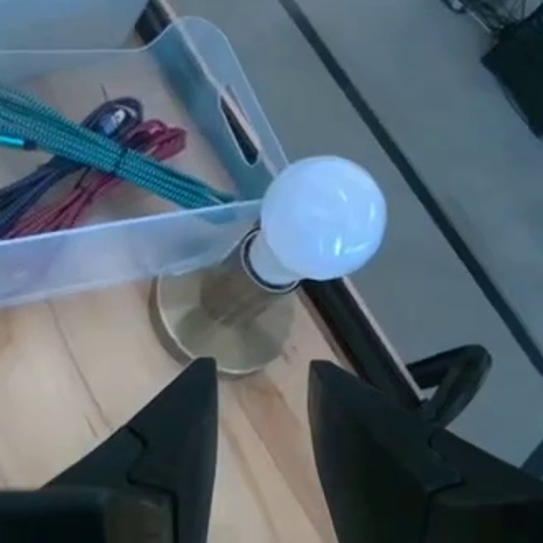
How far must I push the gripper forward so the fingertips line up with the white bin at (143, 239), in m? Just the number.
0.170
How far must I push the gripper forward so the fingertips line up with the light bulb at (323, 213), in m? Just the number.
0.141
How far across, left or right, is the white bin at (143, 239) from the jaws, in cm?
left by 4.8
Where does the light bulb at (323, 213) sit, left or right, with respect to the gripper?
right
